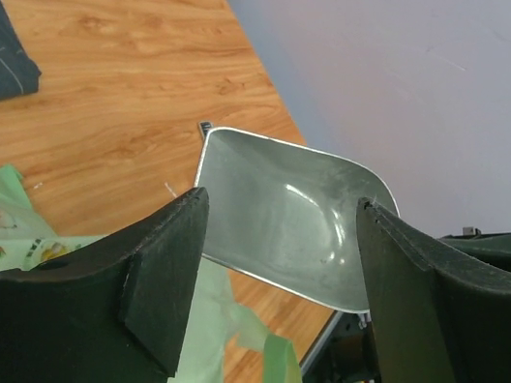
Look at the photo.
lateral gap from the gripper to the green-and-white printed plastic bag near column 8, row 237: 7.2 inches to the left
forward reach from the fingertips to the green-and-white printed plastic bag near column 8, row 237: 1.2 inches
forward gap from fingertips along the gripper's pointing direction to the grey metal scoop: 0.9 inches
